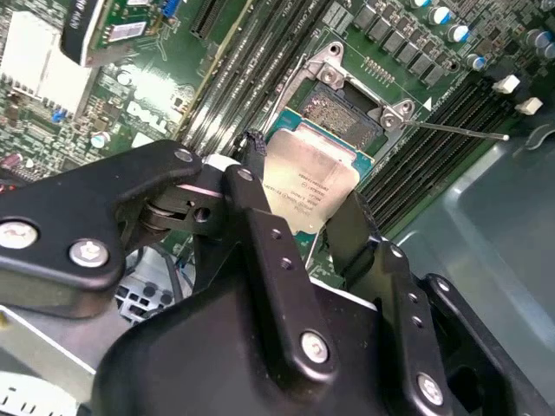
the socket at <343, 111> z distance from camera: 20.9 centimetres
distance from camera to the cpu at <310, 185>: 15.3 centimetres
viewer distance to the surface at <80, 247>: 6.2 centimetres
